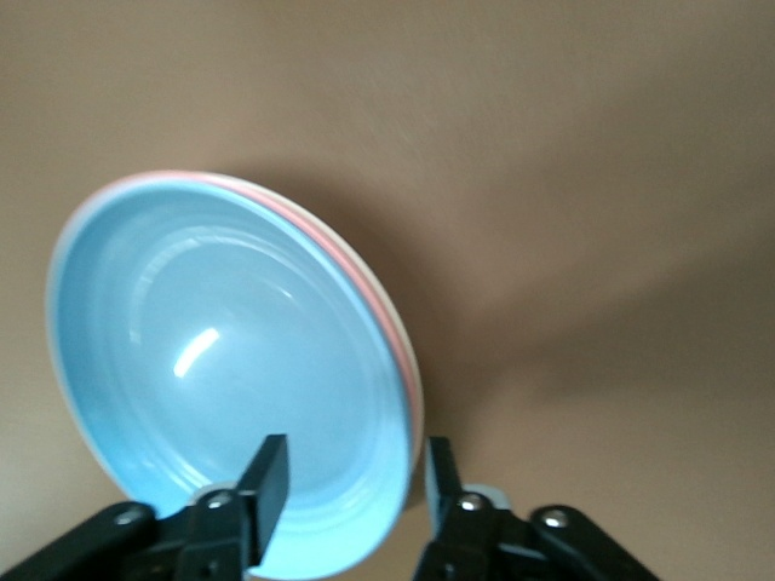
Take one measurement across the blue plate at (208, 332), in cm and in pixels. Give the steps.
Actual size ≈ 19.9 cm
Edge pixels: (52, 265), (409, 480)
Size in the image = √((409 − 52)² + (480 − 265)²) = 417 px
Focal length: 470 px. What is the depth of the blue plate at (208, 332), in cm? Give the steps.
Depth = focal length × actual size / size in the image = 470 × 19.9 / 417 = 22.4 cm
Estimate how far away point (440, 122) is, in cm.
18.7
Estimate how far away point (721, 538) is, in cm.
19.8
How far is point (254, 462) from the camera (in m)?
0.137
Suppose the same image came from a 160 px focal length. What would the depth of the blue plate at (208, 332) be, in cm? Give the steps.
Depth = focal length × actual size / size in the image = 160 × 19.9 / 417 = 7.6 cm
